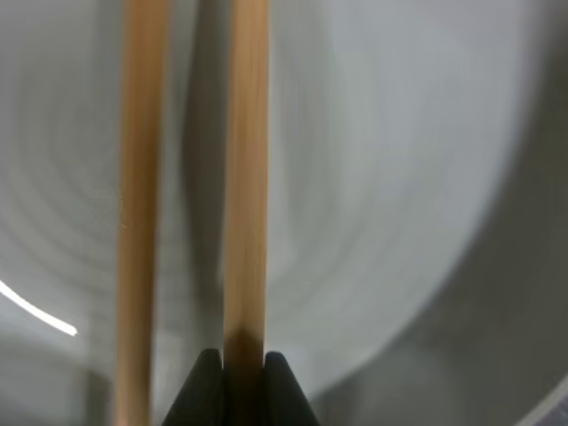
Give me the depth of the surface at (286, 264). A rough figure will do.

Looks like 10 cm.

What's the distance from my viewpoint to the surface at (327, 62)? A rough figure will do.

The surface at (327, 62) sits about 9 cm away.

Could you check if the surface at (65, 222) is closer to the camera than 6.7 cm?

No.

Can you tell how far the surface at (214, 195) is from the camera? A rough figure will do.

Depth: 10 cm.

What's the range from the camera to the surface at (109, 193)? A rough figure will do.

Around 10 cm.

